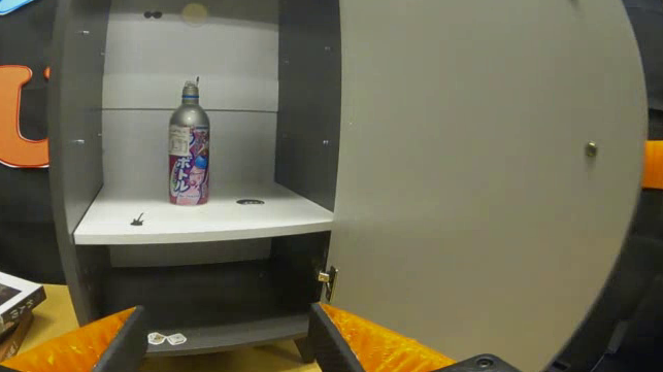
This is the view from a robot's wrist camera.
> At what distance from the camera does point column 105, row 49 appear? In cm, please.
44.9
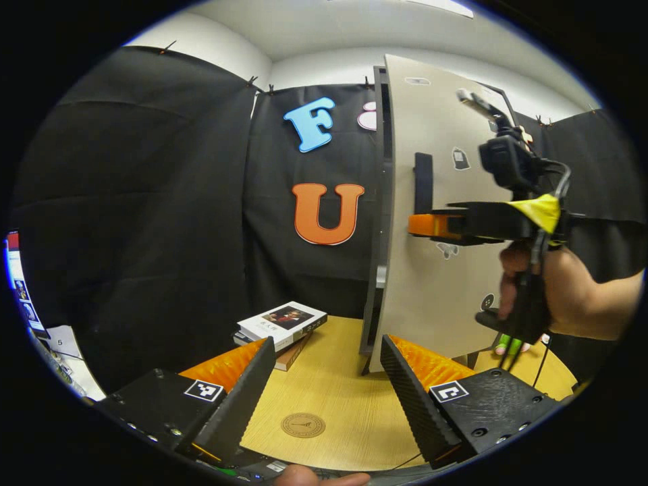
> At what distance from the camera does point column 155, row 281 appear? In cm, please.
67.8
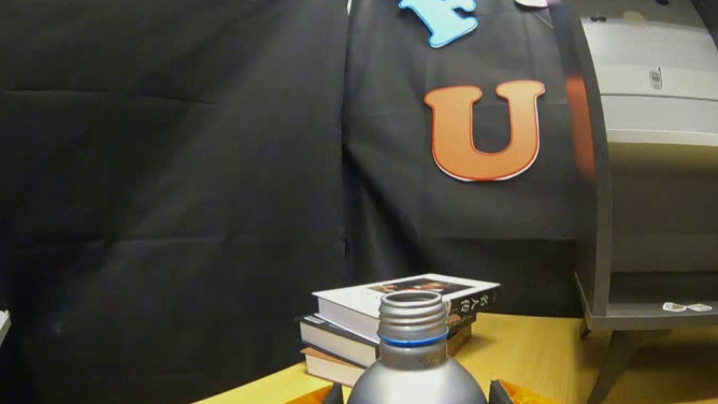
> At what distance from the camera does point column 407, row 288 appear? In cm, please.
51.6
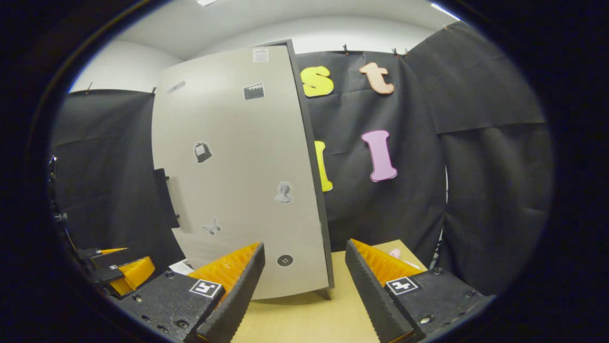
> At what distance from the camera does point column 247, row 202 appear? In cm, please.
37.3
